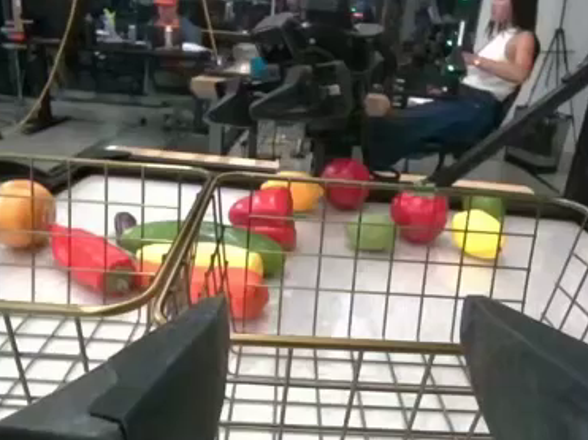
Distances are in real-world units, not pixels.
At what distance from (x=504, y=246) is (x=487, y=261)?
6.2cm

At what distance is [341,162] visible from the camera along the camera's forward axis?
0.734 m

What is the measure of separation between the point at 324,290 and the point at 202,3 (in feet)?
12.941

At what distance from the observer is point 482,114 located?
2.589 metres

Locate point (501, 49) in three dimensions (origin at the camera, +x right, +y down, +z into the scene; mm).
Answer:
(1059, -868, 2621)

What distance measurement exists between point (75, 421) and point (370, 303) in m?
0.445

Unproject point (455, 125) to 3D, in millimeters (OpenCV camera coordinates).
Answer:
(820, -478, 2611)

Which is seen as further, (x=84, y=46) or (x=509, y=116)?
(x=84, y=46)

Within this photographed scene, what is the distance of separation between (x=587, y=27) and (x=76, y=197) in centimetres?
378.7

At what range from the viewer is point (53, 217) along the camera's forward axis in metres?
0.529

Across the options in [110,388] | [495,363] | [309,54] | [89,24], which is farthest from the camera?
[89,24]

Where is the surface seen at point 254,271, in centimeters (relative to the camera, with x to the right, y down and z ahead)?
(-3.5, 4.6, 45.4)

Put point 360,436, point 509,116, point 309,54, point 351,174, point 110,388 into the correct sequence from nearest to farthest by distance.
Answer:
point 110,388
point 360,436
point 309,54
point 351,174
point 509,116

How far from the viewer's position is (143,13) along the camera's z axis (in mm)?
4048

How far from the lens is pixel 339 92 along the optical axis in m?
0.561

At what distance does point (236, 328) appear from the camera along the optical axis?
428 mm

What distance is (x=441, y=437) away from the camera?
321mm

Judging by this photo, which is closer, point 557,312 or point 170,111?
point 557,312

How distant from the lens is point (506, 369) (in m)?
0.086

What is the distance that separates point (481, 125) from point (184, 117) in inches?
111.89

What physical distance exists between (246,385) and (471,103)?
2506 millimetres

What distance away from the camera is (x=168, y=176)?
0.778 m

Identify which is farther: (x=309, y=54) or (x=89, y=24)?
(x=89, y=24)
